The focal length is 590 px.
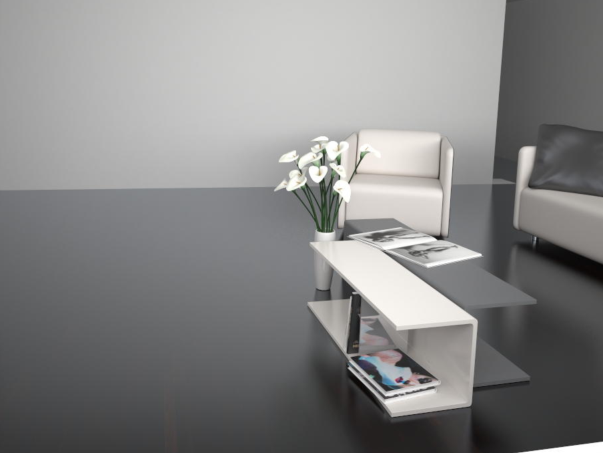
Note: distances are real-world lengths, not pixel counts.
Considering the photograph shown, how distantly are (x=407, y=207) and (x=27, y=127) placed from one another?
11.4 ft

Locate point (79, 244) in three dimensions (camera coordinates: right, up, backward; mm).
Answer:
(-1409, -113, -3755)

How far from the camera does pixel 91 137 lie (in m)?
5.33

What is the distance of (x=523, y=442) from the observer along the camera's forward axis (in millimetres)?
1922

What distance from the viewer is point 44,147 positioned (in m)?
5.26

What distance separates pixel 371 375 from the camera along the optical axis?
2.19 metres

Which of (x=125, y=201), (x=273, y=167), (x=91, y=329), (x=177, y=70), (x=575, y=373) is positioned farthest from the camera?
(x=273, y=167)

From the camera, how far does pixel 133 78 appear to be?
5.28m

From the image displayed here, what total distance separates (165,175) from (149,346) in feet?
11.0

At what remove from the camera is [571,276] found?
3.49 metres

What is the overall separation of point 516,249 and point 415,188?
2.56 feet

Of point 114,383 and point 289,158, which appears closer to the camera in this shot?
point 114,383

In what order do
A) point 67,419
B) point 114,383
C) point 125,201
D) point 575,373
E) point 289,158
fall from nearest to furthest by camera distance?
point 67,419
point 114,383
point 575,373
point 289,158
point 125,201

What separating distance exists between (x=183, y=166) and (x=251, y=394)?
378 cm

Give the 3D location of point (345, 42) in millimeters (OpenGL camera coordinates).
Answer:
(435, 1817, -5661)

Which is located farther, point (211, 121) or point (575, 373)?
point (211, 121)

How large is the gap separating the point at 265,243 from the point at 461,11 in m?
3.57

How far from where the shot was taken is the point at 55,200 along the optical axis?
4.96 m

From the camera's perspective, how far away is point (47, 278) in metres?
3.15

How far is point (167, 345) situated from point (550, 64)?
22.2ft

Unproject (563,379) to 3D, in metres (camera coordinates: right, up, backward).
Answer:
(0.99, -0.57, -2.31)

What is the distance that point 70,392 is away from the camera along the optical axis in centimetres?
210

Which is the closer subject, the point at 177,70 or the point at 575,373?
the point at 575,373
